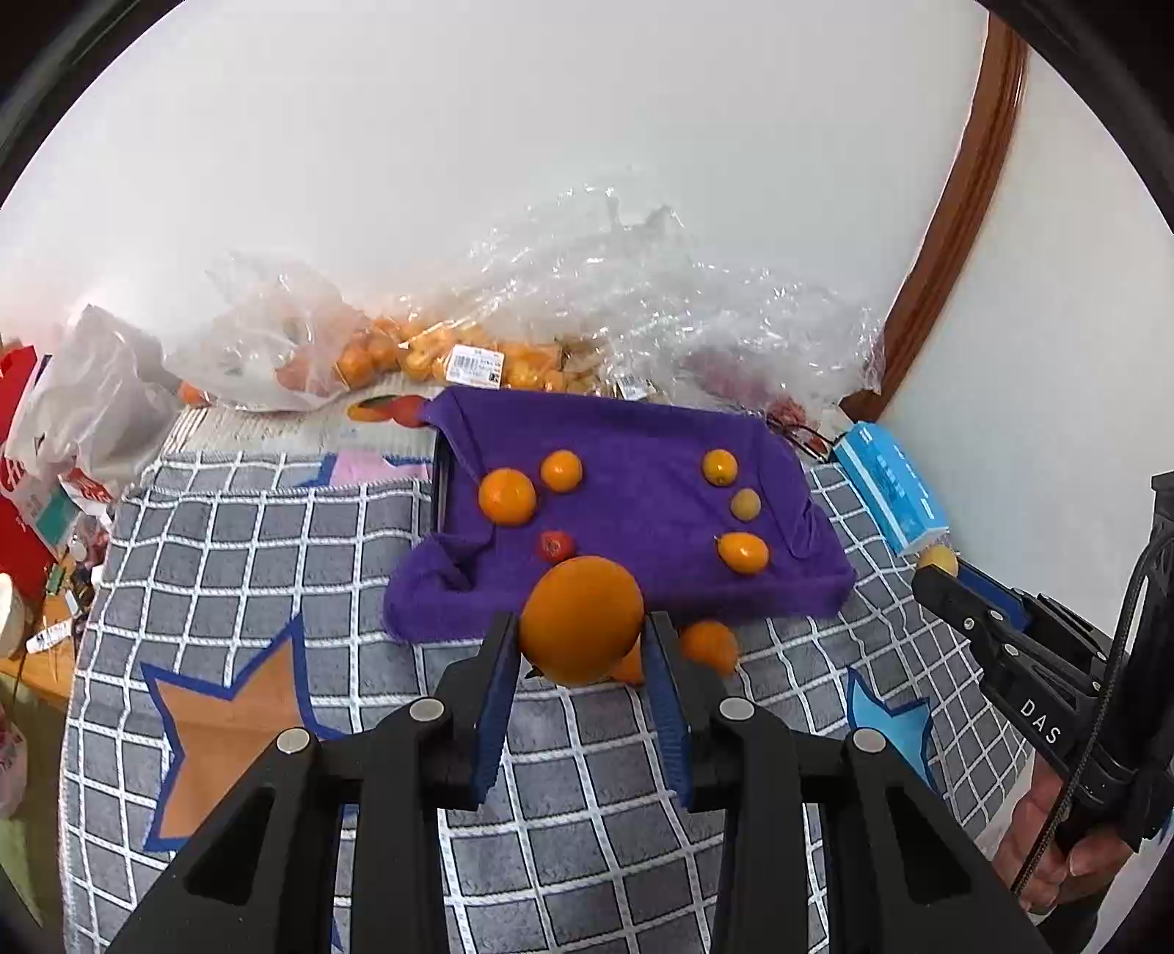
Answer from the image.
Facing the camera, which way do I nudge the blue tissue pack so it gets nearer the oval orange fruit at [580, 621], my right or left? right
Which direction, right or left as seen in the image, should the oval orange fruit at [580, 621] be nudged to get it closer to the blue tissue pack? right
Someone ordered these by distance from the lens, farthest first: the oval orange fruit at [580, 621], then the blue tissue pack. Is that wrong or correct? wrong
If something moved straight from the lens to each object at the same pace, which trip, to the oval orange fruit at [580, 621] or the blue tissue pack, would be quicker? the oval orange fruit
